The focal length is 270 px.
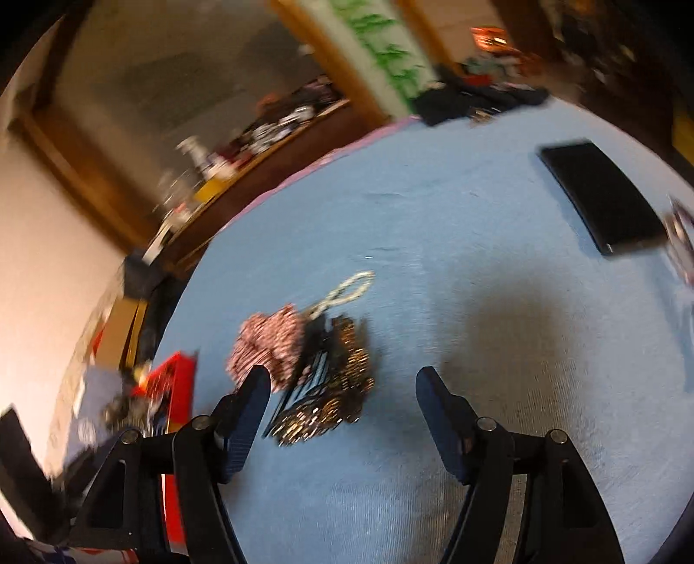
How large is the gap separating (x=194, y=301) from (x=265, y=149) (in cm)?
50.0

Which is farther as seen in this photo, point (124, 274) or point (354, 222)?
point (124, 274)

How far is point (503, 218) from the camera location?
0.626 ft

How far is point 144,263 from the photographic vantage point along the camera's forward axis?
1.157 m

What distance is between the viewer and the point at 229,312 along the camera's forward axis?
37.1 cm

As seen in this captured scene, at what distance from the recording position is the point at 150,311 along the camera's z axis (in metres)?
1.031

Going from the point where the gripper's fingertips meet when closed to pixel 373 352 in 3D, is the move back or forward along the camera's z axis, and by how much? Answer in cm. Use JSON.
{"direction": "forward", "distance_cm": 6.5}

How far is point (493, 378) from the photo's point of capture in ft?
0.436

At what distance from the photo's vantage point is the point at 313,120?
593 mm

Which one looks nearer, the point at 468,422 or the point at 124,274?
the point at 468,422

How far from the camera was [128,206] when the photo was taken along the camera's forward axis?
3.318ft

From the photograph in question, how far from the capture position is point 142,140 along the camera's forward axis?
0.764 m

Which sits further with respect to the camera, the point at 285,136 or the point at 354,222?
the point at 285,136

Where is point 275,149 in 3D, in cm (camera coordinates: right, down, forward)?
(-19.1, -43.2, 65.9)

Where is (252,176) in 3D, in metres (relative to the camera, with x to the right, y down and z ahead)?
(-0.280, -0.383, 0.734)

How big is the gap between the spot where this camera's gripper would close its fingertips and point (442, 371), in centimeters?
6.8

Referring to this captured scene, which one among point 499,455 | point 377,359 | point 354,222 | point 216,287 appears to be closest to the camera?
point 499,455

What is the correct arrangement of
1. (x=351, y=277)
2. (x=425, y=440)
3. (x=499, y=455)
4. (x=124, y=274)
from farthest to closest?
1. (x=124, y=274)
2. (x=351, y=277)
3. (x=425, y=440)
4. (x=499, y=455)

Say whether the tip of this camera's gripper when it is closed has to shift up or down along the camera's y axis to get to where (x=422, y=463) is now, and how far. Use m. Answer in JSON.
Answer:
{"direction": "down", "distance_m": 0.057}

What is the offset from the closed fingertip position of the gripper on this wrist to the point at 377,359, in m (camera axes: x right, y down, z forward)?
(0.024, 0.007, 0.060)

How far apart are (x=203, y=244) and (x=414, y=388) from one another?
1.094 meters

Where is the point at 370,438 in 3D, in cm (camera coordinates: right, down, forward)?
(1.8, 8.9, 15.5)

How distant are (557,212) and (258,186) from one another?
801 mm

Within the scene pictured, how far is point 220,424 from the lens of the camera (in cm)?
7.2

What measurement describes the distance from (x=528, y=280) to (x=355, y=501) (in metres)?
0.184

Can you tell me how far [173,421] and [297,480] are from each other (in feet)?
0.630

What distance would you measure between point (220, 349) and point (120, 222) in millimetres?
1268
